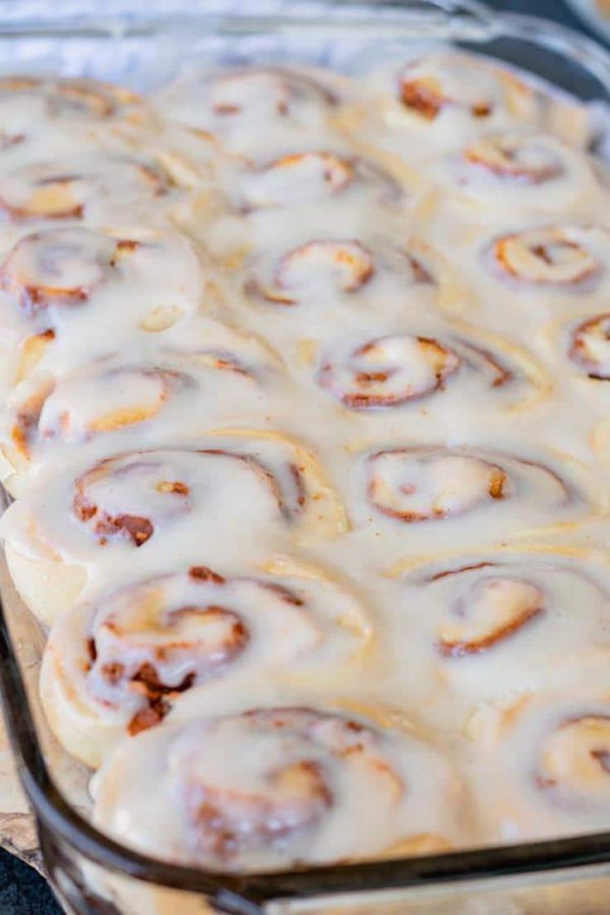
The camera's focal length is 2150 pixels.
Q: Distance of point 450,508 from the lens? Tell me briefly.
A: The depth is 51.0 cm.
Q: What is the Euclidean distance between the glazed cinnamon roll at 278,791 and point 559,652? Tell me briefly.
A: The distance is about 7.9 cm.
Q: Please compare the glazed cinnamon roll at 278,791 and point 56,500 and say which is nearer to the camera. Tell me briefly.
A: That would be the glazed cinnamon roll at 278,791.
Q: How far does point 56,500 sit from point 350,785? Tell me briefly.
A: Somewhere around 11.7 cm.
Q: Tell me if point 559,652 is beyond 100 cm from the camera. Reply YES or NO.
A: NO
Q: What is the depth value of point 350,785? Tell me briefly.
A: Estimated at 43.1 cm.
